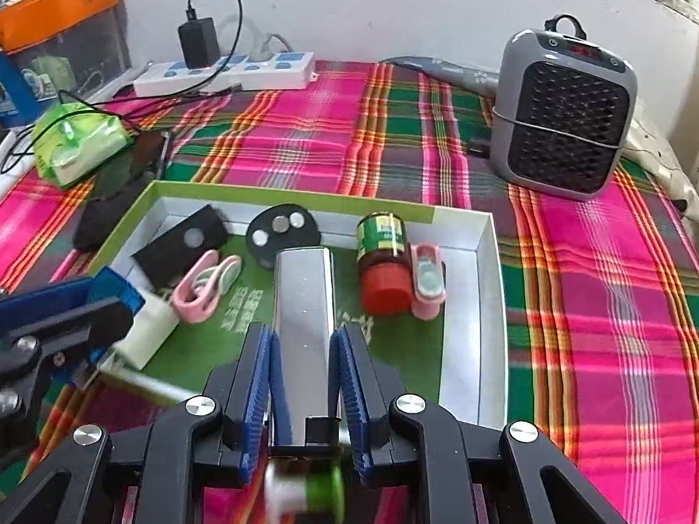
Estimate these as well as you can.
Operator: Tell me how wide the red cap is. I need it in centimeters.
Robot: Looks like 2.7 centimeters.
